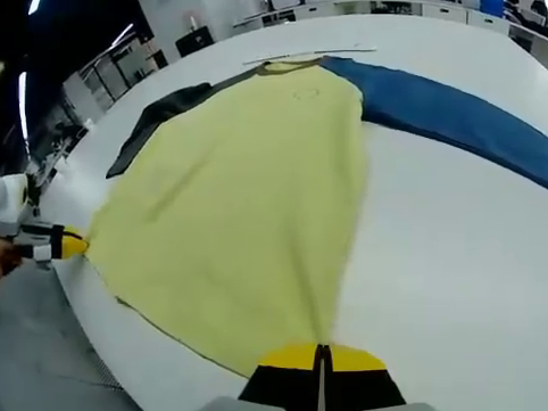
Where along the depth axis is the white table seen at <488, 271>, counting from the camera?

The white table seen at <488, 271> is at a depth of 0.096 metres.

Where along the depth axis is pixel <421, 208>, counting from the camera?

Pixel <421, 208> is at a depth of 0.139 metres.

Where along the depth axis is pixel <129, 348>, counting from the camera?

Pixel <129, 348> is at a depth of 0.152 metres.

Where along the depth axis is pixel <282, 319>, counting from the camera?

Pixel <282, 319> is at a depth of 0.127 metres.

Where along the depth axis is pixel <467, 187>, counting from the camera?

Pixel <467, 187> is at a depth of 0.134 metres.

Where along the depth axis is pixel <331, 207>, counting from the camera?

Pixel <331, 207> is at a depth of 0.163 metres.

